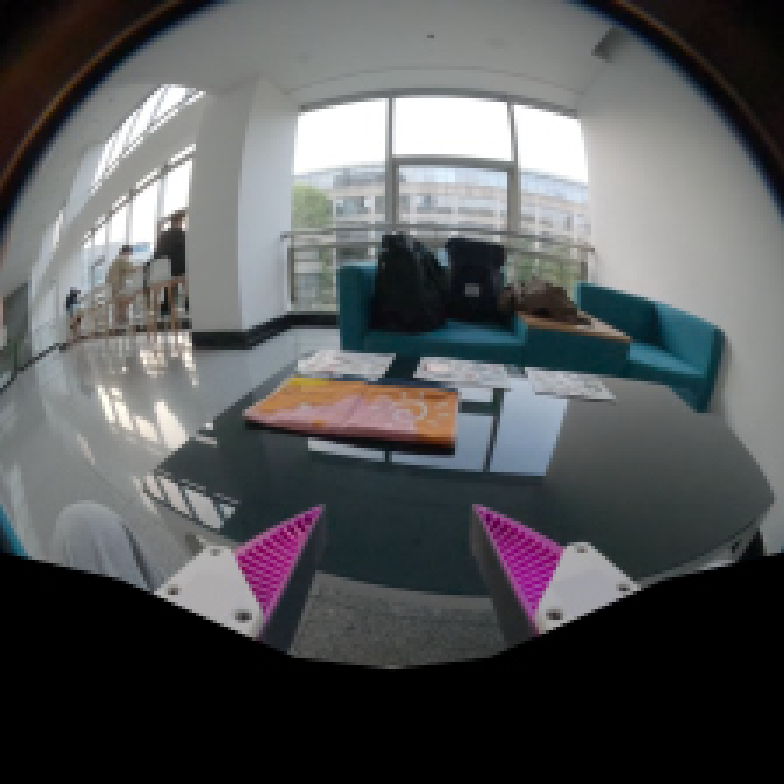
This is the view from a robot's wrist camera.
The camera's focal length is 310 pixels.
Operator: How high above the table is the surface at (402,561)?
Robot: 0.000 m.
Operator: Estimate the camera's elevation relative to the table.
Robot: 0.247 m.
